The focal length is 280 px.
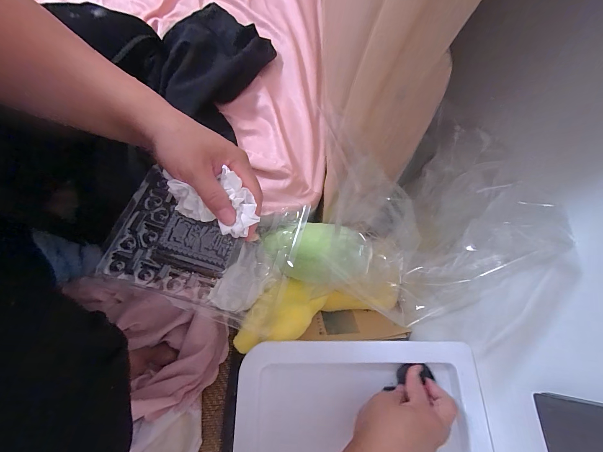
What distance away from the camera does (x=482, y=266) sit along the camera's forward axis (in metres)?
0.30

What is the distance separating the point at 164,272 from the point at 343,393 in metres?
0.25

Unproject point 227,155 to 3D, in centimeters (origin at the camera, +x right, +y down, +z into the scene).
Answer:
(-6.8, -6.5, 26.0)

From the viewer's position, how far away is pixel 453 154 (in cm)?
30.8

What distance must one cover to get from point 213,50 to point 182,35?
5.0 cm

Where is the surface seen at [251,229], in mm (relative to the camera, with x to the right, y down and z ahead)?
(-46, 4, 263)

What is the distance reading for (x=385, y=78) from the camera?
22.9cm

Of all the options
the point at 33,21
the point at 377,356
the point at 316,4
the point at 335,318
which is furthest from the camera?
the point at 316,4

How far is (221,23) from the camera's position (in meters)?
0.48

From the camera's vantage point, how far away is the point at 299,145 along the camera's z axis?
48.0cm

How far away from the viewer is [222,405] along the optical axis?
1.372ft

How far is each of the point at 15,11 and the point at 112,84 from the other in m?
0.08

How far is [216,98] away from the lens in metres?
0.46

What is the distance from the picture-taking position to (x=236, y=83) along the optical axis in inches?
18.24

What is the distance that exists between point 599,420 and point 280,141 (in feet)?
1.46

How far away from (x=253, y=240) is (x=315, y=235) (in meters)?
0.14

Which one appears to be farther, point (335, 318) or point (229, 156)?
point (335, 318)

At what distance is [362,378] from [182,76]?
0.50m

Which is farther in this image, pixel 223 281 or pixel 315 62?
pixel 315 62

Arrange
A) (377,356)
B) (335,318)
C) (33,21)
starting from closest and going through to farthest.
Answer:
(33,21), (377,356), (335,318)

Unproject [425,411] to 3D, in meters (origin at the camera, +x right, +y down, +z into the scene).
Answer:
(0.121, 0.182, 0.278)

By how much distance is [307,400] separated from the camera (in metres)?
0.34

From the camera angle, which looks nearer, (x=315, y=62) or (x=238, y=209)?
(x=238, y=209)
